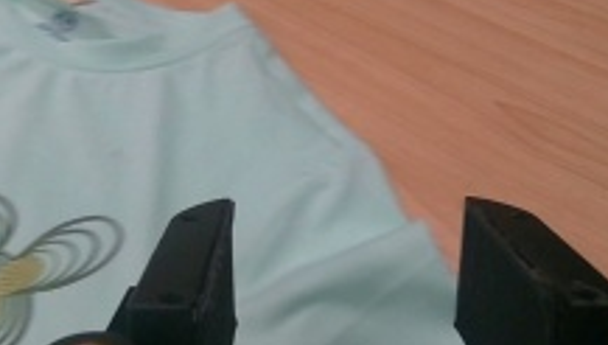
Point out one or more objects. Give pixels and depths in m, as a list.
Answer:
- sleeve (399, 276): 0.205 m

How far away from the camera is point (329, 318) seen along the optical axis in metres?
0.20

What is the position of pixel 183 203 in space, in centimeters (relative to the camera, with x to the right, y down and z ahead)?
(-4.3, 1.1, 21.8)

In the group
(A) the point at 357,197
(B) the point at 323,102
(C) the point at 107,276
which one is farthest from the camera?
(B) the point at 323,102

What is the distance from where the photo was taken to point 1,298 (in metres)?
0.19

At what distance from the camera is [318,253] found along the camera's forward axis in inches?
8.24

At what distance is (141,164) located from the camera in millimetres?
226

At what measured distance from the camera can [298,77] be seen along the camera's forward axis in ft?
0.85

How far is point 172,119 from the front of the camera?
0.786ft

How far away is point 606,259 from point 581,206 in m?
0.02

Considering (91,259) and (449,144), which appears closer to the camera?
(91,259)

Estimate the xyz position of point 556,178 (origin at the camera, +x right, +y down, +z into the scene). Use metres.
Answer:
(0.097, 0.002, 0.236)

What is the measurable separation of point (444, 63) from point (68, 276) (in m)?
0.18

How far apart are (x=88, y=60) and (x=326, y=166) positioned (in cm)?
11.0

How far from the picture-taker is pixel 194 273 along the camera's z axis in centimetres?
7.8

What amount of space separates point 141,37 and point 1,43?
5.9 centimetres

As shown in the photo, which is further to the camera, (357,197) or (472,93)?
(472,93)

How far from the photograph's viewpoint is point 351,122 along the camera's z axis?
247 millimetres
